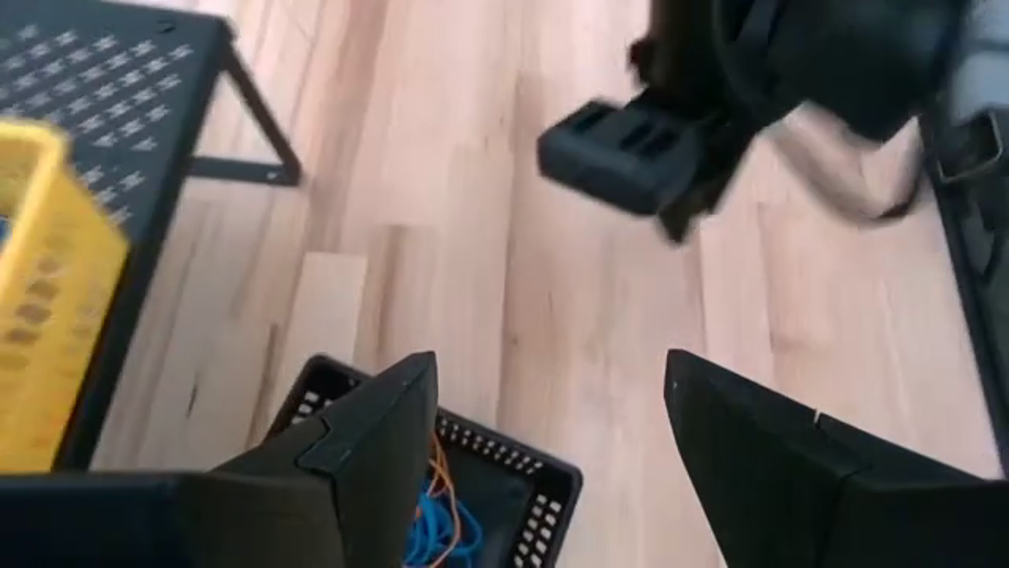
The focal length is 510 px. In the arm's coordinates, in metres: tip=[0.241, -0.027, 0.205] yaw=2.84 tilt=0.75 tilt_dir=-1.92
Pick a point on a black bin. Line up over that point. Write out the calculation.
Black bin: pixel (472, 483)
Where the gripper would land: (515, 451)
Offset right in the picture ~ -0.023 m
Offset up in the picture ~ -0.013 m
Picture right, in the arm's axes = (cos(yaw), sin(yaw)) = (cos(2.84), sin(2.84)) = (-0.955, 0.297)
Picture up, in the arm's axes = (-sin(yaw), cos(yaw)) = (-0.297, -0.955)
Move = offset right * picture right + offset up * picture up = -0.023 * (-0.955, 0.297) + (-0.013) * (-0.297, -0.955) = (0.026, 0.006) m
Goal = tip + move = (0.241, -0.027) + (0.026, 0.006) = (0.267, -0.021) m
Distance to move = sqrt(0.026**2 + 0.006**2) = 0.027 m
Lined up before the move (within 0.02 m)? 0.027 >= 0.02, so no
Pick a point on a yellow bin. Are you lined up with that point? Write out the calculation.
Yellow bin: pixel (44, 300)
Where the gripper would land: (515, 451)
Offset right in the picture ~ -0.146 m
Offset up in the picture ~ 0.029 m
Picture right, in the arm's axes = (cos(yaw), sin(yaw)) = (cos(2.84), sin(2.84)) = (-0.955, 0.297)
Picture up, in the arm's axes = (-sin(yaw), cos(yaw)) = (-0.297, -0.955)
Move = offset right * picture right + offset up * picture up = -0.146 * (-0.955, 0.297) + 0.029 * (-0.297, -0.955) = (0.131, -0.071) m
Goal = tip + move = (0.241, -0.027) + (0.131, -0.071) = (0.372, -0.098) m
Distance to move = sqrt(0.131**2 + (-0.071)**2) = 0.149 m
Lined up (within 0.02 m)? 0.149 >= 0.02, so no
